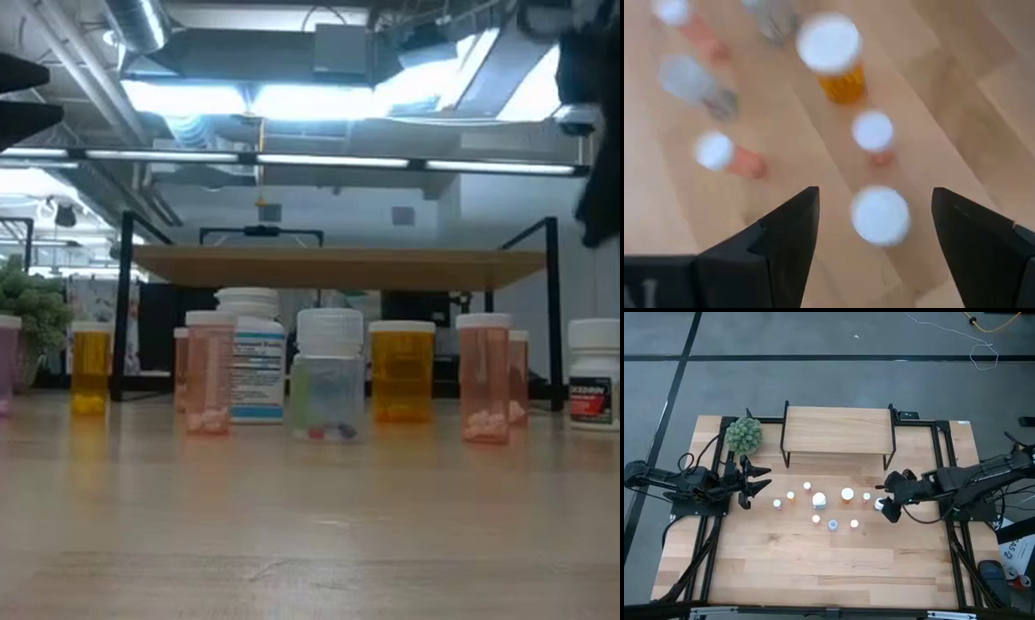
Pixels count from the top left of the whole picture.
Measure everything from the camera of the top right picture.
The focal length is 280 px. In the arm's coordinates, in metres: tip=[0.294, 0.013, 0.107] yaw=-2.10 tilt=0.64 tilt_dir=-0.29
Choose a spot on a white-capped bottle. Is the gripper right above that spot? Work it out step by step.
White-capped bottle: at (880, 216)
Spot straight below the gripper: (885, 209)
Offset right in the image ≈ -0.002 m
Offset up in the image ≈ -0.004 m
Image right, in the arm's axes = (cos(yaw), sin(yaw)) = (cos(-2.10), sin(-2.10)) = (-0.505, -0.863)
Image up, in the arm's axes = (-sin(yaw), cos(yaw)) = (0.863, -0.505)
Move = offset right * image right + offset up * image up = -0.002 * (-0.505, -0.863) + (-0.004) * (0.863, -0.505) = (-0.002, 0.004) m
New position = tip + move = (0.294, 0.013) + (-0.002, 0.004) = (0.292, 0.017) m
Length of the move = sqrt((-0.002)^2 + 0.004^2) = 0.004 m
Lined up (within 0.02 m)? 0.004 < 0.02, so yes
